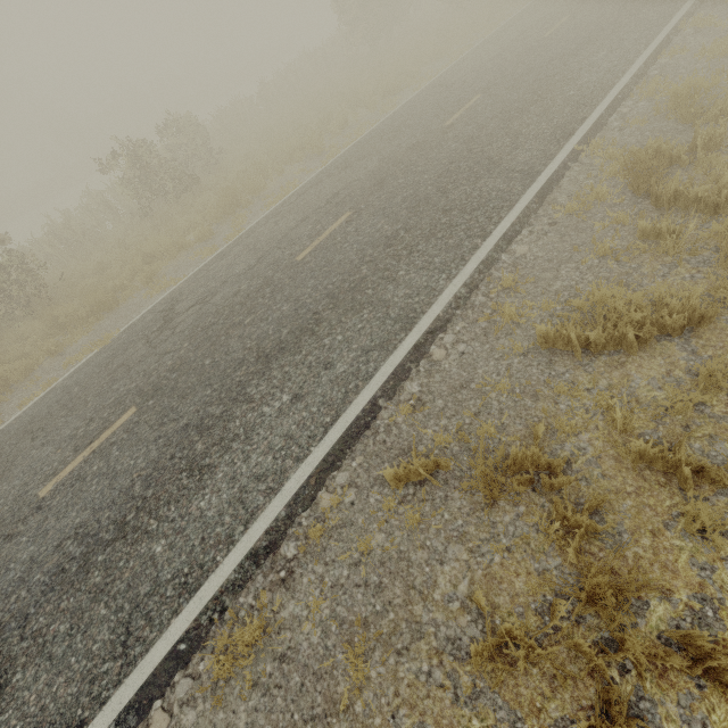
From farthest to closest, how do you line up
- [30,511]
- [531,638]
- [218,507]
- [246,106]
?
[246,106]
[30,511]
[218,507]
[531,638]

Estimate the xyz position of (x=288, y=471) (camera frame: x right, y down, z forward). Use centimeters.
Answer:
(-90, 127, 432)

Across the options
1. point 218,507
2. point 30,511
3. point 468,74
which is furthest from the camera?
point 468,74

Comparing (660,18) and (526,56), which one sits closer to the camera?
(660,18)

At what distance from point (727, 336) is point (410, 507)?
3653 millimetres

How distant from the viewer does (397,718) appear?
2.71 metres

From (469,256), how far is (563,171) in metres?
2.74

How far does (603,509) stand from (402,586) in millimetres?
1867

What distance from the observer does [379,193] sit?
27.2 ft

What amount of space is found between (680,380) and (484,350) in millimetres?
1939

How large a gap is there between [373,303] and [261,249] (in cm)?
432

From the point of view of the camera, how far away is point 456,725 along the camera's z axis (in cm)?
258

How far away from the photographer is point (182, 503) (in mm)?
4508

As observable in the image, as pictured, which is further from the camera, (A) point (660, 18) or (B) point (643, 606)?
(A) point (660, 18)

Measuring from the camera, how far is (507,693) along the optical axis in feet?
8.50

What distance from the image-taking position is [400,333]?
17.0 ft

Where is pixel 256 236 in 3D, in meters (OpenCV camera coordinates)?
(-2.82, -3.35, 9.54)

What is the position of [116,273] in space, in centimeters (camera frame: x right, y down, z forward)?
(-828, -303, 1218)

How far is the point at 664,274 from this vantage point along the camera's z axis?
443cm

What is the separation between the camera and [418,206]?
7.29 meters

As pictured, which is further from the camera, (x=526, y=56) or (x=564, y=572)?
(x=526, y=56)

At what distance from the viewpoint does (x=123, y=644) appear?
144 inches
